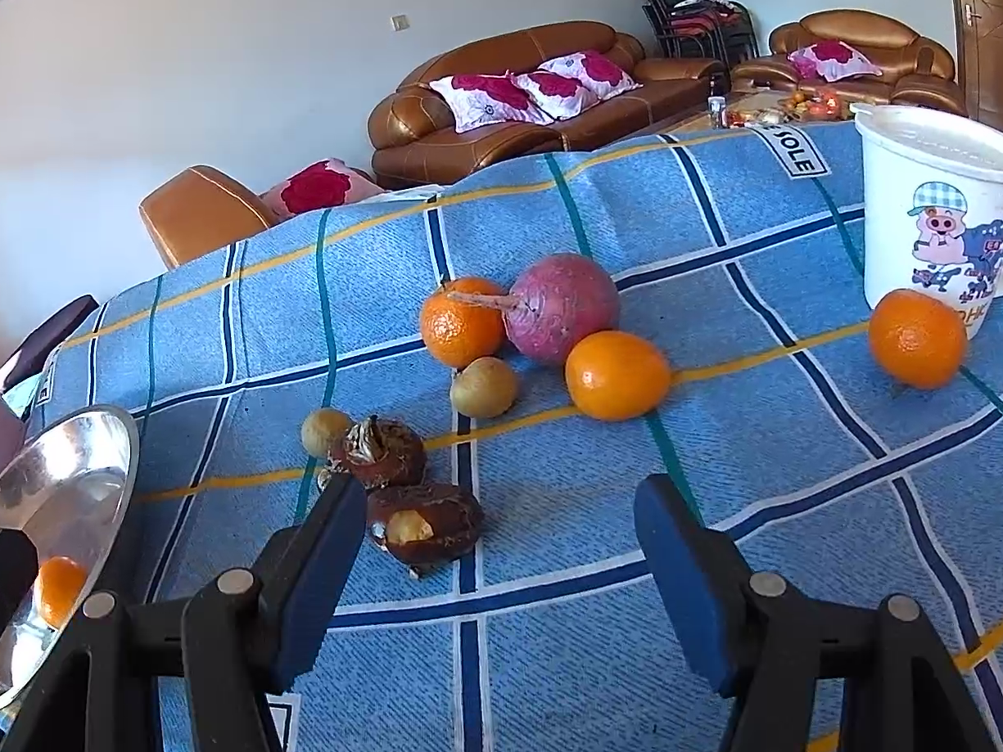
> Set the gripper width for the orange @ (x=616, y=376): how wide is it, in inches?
About 1.6 inches
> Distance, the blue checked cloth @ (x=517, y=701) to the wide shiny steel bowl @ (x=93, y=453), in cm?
About 32.0 centimeters
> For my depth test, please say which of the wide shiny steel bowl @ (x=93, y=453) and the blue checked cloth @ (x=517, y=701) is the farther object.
The wide shiny steel bowl
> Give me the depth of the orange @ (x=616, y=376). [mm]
About 187 millimeters
